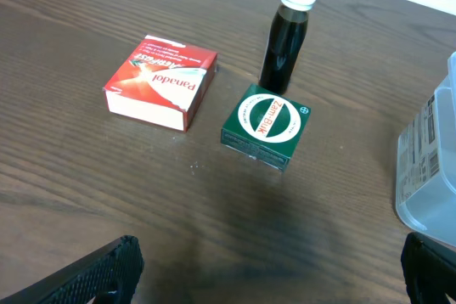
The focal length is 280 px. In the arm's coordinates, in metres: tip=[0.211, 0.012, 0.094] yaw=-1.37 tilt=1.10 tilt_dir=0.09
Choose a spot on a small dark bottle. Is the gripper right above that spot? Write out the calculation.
Small dark bottle: pixel (290, 22)
Where the gripper would land: (230, 297)
Error right in the picture ≈ 0.027 m
Error up in the picture ≈ 0.198 m
Picture right, in the arm's axes = (cos(yaw), sin(yaw)) = (cos(-1.37), sin(-1.37)) = (0.199, -0.980)
Picture up, in the arm's axes = (-sin(yaw), cos(yaw)) = (0.980, 0.199)
Move = error right * picture right + error up * picture up = 0.027 * (0.199, -0.980) + 0.198 * (0.980, 0.199) = (0.199, 0.013) m
Goal = tip + move = (0.211, 0.012) + (0.199, 0.013) = (0.410, 0.025) m
Length of the move = sqrt(0.199^2 + 0.013^2) = 0.199 m
Lined up (within 0.02 m)? 0.199 >= 0.02, so no
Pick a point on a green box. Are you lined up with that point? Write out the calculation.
Green box: pixel (264, 126)
Where the gripper would land: (230, 297)
Error right in the picture ≈ 0.016 m
Error up in the picture ≈ 0.128 m
Picture right, in the arm's axes = (cos(yaw), sin(yaw)) = (cos(-1.37), sin(-1.37)) = (0.199, -0.980)
Picture up, in the arm's axes = (-sin(yaw), cos(yaw)) = (0.980, 0.199)
Move = error right * picture right + error up * picture up = 0.016 * (0.199, -0.980) + 0.128 * (0.980, 0.199) = (0.129, 0.010) m
Goal = tip + move = (0.211, 0.012) + (0.129, 0.010) = (0.340, 0.022) m
Length of the move = sqrt(0.129^2 + 0.010^2) = 0.129 m
Lined up (within 0.02 m)? 0.129 >= 0.02, so no
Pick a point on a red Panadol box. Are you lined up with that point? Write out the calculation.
Red Panadol box: pixel (156, 87)
Where the gripper would land: (230, 297)
Error right in the picture ≈ -0.078 m
Error up in the picture ≈ 0.153 m
Picture right, in the arm's axes = (cos(yaw), sin(yaw)) = (cos(-1.37), sin(-1.37)) = (0.199, -0.980)
Picture up, in the arm's axes = (-sin(yaw), cos(yaw)) = (0.980, 0.199)
Move = error right * picture right + error up * picture up = -0.078 * (0.199, -0.980) + 0.153 * (0.980, 0.199) = (0.134, 0.107) m
Goal = tip + move = (0.211, 0.012) + (0.134, 0.107) = (0.345, 0.119) m
Length of the move = sqrt(0.134^2 + 0.107^2) = 0.171 m
Lined up (within 0.02 m)? 0.171 >= 0.02, so no
